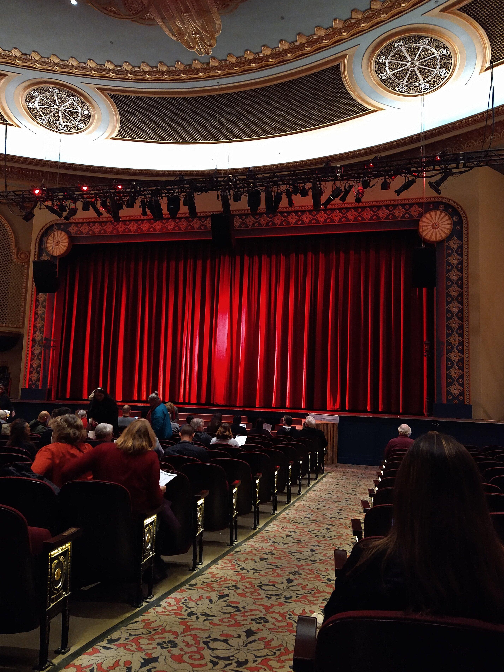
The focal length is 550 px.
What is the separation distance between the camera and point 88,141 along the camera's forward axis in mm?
13819

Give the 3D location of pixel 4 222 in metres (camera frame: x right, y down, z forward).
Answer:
(-6.30, -2.88, 14.09)

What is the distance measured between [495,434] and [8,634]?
9.12 metres

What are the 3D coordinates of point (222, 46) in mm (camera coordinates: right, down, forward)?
(-554, -5395, 10271)

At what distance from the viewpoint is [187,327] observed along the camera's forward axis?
1436 cm

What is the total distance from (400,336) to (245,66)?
258 inches

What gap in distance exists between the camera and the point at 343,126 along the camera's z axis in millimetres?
12481

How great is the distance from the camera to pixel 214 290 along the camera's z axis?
14.3 meters

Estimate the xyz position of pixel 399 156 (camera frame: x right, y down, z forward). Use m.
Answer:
(3.24, -3.94, 12.08)

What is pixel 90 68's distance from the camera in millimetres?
11269

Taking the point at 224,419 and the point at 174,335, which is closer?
the point at 224,419

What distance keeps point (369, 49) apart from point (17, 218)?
9.49 metres

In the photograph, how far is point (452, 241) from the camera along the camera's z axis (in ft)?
37.3

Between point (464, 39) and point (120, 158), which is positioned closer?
point (464, 39)

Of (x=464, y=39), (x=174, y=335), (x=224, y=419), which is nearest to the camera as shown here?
(x=464, y=39)

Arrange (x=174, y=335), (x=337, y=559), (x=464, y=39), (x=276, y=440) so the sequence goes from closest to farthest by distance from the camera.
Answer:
(x=337, y=559)
(x=276, y=440)
(x=464, y=39)
(x=174, y=335)

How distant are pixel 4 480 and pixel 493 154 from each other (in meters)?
8.96

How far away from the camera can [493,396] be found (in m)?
11.0

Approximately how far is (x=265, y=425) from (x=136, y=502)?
6.97m

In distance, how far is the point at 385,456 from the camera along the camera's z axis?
21.4 ft

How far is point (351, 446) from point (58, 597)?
8976 mm

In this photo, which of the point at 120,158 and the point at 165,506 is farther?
the point at 120,158

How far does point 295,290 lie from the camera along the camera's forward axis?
13.7 meters
